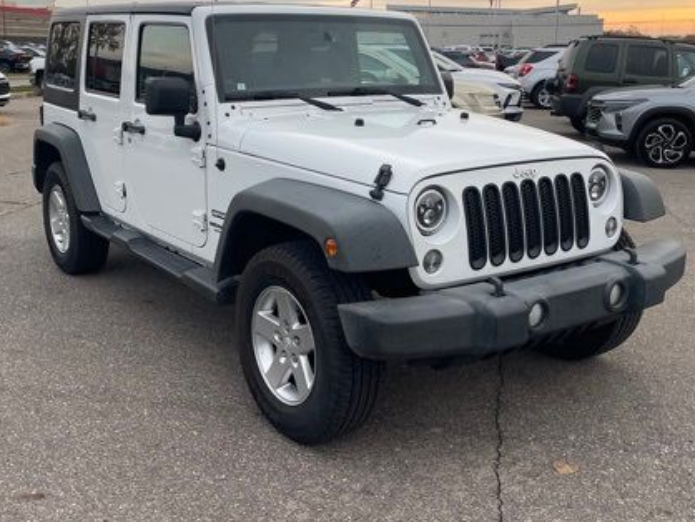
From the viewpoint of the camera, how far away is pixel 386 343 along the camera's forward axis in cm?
308

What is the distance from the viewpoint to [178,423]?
388cm

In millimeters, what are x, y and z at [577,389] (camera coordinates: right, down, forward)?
(1169, 651, 4297)

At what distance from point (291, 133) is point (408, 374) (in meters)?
1.48

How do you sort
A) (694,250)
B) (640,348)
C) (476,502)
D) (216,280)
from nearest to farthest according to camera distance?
1. (476,502)
2. (216,280)
3. (640,348)
4. (694,250)

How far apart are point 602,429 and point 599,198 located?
107 cm

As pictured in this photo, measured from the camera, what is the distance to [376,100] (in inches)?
183

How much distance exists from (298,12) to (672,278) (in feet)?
8.01

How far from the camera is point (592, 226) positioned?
3.86m

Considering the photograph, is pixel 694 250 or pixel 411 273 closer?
pixel 411 273

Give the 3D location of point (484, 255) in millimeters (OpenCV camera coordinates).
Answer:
(568, -26, 3457)

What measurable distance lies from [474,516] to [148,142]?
2.80m

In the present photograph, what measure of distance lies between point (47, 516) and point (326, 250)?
145 cm

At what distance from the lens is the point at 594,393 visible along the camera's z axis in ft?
14.0

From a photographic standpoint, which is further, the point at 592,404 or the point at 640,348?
the point at 640,348

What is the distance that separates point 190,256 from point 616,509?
8.17 ft

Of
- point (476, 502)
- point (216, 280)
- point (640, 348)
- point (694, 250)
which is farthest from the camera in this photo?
point (694, 250)

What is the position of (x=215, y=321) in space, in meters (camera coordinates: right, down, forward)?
(-0.84, 0.38, 5.25)

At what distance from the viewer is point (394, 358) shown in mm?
3124

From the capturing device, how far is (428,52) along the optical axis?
5138mm

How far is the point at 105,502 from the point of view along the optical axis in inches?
127

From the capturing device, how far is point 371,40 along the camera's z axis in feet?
15.9

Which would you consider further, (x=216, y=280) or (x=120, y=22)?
(x=120, y=22)
